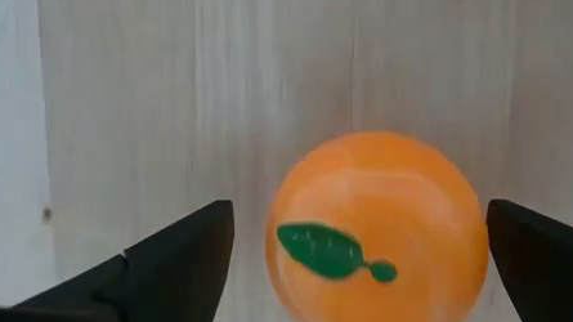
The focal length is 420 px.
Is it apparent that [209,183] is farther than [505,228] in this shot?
Yes

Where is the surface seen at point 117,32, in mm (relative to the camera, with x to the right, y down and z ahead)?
(-50, -38, 128)

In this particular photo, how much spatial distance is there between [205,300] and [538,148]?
0.101 metres

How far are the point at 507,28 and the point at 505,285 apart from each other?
0.234ft

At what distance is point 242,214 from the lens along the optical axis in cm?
13.2

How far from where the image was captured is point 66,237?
0.141m

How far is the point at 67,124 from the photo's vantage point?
135 mm

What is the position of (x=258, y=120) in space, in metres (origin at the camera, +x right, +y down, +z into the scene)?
(-0.008, -0.012, 0.127)

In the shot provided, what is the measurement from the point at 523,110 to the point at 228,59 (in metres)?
0.089

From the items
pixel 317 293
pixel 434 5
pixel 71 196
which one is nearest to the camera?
pixel 317 293

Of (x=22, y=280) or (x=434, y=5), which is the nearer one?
(x=434, y=5)

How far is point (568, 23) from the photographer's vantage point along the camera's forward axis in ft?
0.364

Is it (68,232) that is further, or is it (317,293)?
(68,232)

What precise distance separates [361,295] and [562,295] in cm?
3.9

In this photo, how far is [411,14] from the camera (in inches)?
4.58

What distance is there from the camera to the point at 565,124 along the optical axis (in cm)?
11.5

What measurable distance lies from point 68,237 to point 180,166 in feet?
0.145

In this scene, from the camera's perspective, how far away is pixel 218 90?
0.127 m

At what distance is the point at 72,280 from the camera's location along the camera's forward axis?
6.9cm

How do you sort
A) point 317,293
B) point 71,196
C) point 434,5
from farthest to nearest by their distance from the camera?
point 71,196
point 434,5
point 317,293

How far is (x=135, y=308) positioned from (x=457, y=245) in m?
0.059

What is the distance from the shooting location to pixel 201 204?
0.133 metres

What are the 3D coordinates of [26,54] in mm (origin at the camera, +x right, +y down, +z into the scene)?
(-79, -32, 133)
